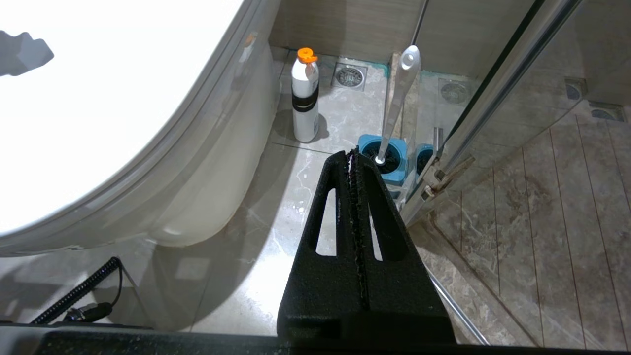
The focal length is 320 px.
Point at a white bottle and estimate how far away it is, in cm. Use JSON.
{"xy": [305, 73], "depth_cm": 63.5}
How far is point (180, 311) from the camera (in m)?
0.651
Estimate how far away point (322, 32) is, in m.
0.912
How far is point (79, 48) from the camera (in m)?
0.373
